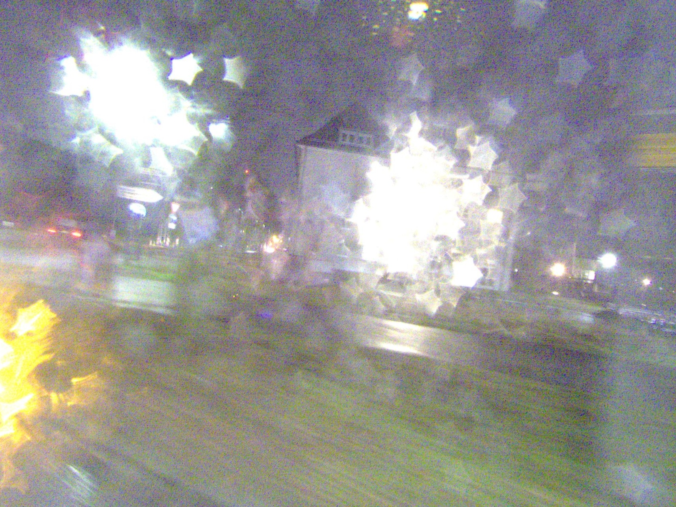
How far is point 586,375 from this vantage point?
6.87 meters

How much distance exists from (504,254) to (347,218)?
1716cm

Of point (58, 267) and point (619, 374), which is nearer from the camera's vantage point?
point (619, 374)

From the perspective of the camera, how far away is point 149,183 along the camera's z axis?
1779 cm

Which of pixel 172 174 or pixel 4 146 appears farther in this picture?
pixel 172 174

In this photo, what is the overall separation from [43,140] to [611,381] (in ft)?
36.6

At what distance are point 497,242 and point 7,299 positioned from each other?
43218 mm

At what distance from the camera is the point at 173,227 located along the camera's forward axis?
28481 millimetres

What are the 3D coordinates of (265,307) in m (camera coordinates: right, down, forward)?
(-1.78, 1.28, 10.23)

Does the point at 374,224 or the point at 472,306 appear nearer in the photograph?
the point at 472,306

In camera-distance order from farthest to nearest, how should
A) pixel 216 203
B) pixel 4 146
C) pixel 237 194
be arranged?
pixel 237 194, pixel 4 146, pixel 216 203

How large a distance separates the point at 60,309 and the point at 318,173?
119ft

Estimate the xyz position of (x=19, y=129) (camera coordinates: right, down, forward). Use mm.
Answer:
(-6046, -2268, 8113)

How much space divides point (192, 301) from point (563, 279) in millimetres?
55619

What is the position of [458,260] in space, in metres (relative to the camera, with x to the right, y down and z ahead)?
(12.64, 0.65, 43.56)

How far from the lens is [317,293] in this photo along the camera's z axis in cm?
1406

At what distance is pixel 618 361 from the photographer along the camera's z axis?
8342 millimetres

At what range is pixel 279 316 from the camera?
9.38m

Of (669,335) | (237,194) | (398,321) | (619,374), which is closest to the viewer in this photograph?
(669,335)

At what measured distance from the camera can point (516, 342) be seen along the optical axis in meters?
9.33

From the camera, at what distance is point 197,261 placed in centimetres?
591

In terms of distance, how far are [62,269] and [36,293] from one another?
19.9 feet

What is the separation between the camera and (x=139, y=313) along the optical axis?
24.7 feet
